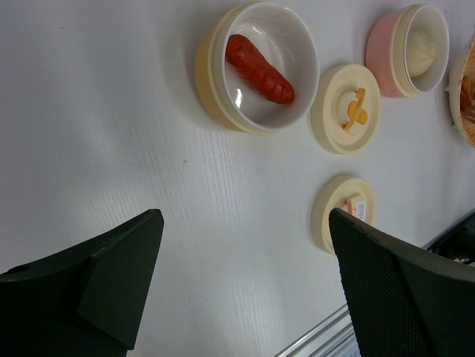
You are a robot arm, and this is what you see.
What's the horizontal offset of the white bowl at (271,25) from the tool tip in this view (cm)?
Right: 2.6 cm
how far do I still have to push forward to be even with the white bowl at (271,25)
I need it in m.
Approximately 0.209 m
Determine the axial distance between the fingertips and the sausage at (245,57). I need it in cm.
Approximately 15.3 cm
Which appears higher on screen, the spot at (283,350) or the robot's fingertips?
The robot's fingertips
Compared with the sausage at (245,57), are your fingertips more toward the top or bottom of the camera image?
Bottom
